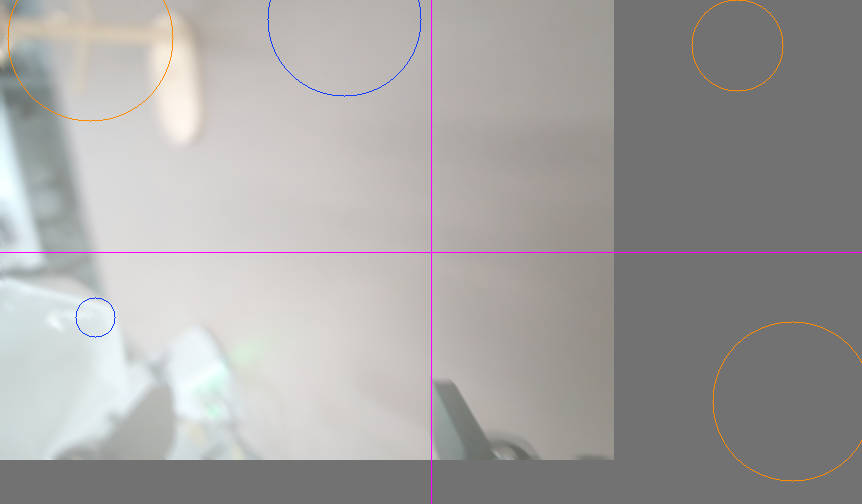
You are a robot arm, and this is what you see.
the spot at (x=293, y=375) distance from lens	0.728 metres
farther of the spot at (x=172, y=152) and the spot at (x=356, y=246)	The spot at (x=172, y=152)
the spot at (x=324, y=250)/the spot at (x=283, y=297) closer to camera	The spot at (x=324, y=250)
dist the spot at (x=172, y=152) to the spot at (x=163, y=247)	0.235 metres
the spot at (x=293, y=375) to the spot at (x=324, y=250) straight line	0.264 metres
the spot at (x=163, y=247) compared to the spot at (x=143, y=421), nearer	The spot at (x=143, y=421)
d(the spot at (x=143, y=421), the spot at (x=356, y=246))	0.415 metres
